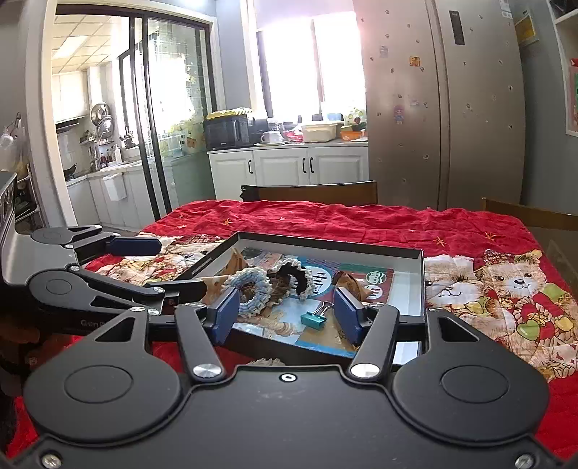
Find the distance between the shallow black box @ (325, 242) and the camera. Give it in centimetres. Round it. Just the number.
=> 42
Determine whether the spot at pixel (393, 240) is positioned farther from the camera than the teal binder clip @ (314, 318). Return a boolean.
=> True
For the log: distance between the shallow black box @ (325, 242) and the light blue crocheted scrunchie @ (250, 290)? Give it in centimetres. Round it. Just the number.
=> 14
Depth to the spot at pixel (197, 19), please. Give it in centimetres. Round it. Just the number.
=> 180
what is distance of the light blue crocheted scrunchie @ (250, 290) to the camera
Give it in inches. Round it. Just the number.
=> 13
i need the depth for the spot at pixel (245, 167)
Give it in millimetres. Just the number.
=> 2075
